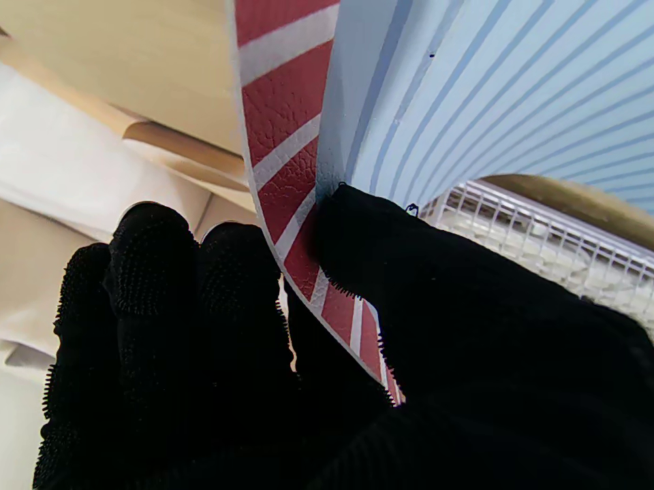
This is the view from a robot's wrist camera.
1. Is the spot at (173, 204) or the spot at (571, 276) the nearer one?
spot at (571, 276)
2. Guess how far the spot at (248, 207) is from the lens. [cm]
54.2
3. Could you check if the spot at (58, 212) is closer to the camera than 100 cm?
Yes
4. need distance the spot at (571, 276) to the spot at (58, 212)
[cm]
57.8
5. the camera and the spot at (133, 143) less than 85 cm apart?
Yes
